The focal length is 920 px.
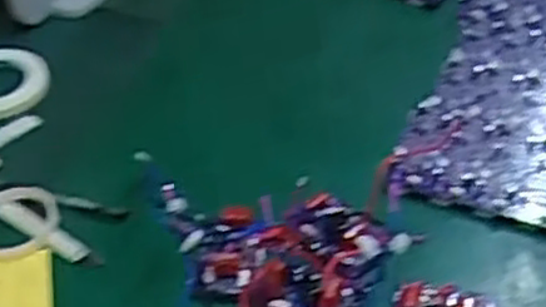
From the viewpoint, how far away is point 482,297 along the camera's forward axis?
0.887m

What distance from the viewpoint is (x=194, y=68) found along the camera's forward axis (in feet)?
4.593

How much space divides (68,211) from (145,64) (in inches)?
13.51

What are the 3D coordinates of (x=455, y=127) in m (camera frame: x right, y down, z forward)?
(0.203, -0.029, 1.013)

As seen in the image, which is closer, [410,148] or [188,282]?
[188,282]

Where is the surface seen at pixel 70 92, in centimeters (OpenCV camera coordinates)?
(-25.5, -7.7, 118.0)

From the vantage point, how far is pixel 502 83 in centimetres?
107.9

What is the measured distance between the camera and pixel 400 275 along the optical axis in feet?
2.919

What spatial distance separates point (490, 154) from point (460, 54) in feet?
0.558

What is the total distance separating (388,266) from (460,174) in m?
0.158

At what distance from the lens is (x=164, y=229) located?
0.921m

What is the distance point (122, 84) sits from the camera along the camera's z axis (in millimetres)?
1256

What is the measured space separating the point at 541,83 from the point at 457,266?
29.1 cm

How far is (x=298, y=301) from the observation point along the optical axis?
87.0 centimetres

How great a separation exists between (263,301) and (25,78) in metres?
0.449

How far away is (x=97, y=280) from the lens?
91.8cm

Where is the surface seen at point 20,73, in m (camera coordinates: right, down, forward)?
(-0.306, -0.097, 1.140)

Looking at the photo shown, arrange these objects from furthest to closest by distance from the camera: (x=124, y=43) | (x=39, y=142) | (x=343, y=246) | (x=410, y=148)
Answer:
(x=124, y=43), (x=39, y=142), (x=410, y=148), (x=343, y=246)

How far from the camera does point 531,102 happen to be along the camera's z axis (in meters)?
1.049

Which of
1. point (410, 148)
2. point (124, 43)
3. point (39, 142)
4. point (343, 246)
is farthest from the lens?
point (124, 43)

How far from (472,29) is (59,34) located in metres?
0.539

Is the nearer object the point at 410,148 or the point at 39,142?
the point at 410,148

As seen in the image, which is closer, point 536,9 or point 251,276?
point 251,276
